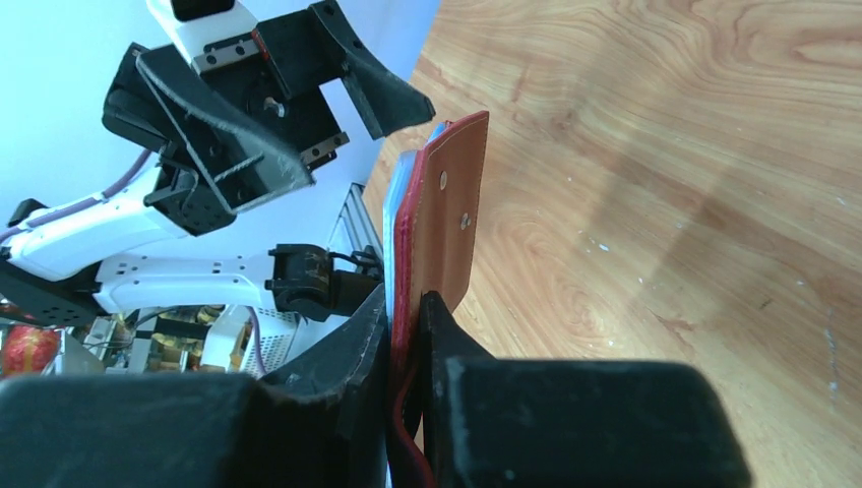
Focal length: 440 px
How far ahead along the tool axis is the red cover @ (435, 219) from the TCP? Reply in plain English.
Projected onto the approach axis, the distance from the fingertips to the red cover @ (435, 219) comes to 17 millimeters.

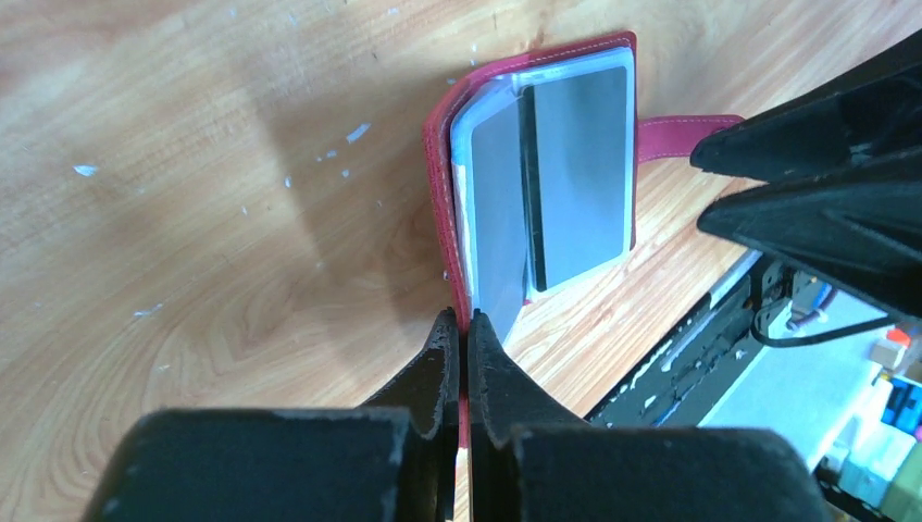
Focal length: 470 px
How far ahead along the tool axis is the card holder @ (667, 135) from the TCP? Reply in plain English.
Projected onto the approach axis, the distance from the fingertips to the card holder @ (667, 135) comes to 117 millimeters.

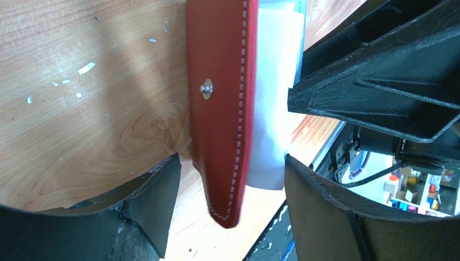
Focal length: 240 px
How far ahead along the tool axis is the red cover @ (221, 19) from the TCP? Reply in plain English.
Projected onto the approach axis, the distance from the fingertips to the red cover @ (221, 19) comes to 26 millimeters.

